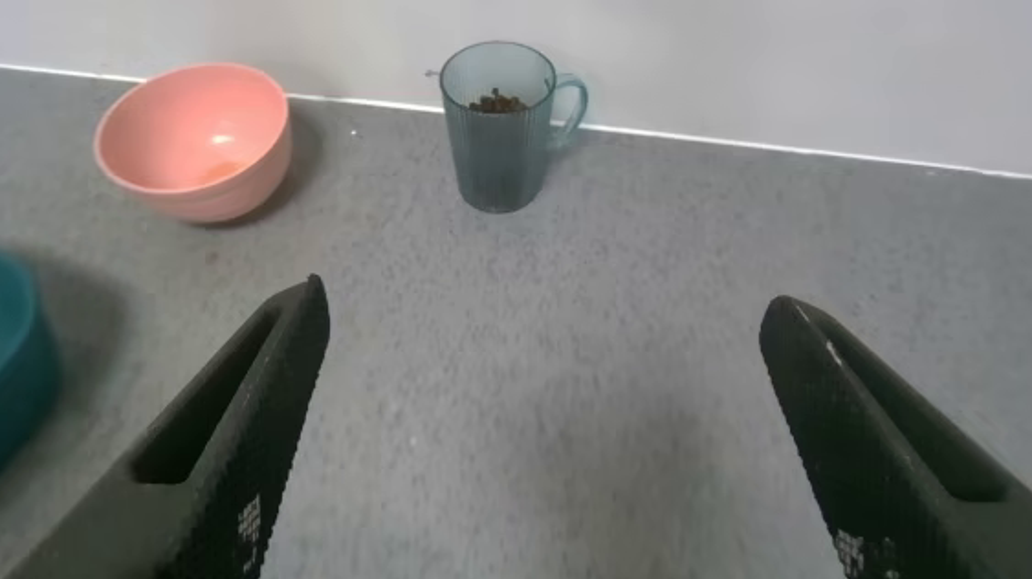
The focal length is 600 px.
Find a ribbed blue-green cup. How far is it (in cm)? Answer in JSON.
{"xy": [505, 143], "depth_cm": 43.4}
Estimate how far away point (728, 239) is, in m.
0.490
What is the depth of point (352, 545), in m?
0.367
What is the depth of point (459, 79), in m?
0.458
